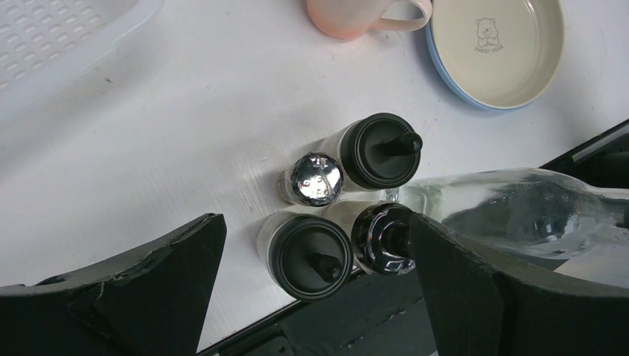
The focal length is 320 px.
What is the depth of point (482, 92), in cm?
41.1
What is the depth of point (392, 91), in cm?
38.5
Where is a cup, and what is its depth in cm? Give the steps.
Pixel: (343, 18)
Edge pixels: (311, 20), (429, 20)
Apparent span = 429 - 311 = 118 px
Physical span ≈ 12.2 cm
Depth = focal length × physical span / apparent span = 320 × 12.2 / 118 = 33.1 cm
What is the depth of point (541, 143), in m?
0.447
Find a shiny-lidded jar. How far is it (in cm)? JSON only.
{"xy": [374, 222], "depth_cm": 24.7}
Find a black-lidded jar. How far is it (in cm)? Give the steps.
Pixel: (374, 147)
Edge pixels: (357, 121), (393, 187)
Apparent span = √((393 - 357)² + (187 - 121)²) = 75 px
Physical span ≈ 5.9 cm
Depth = focal length × physical span / apparent span = 320 × 5.9 / 75 = 25.2 cm
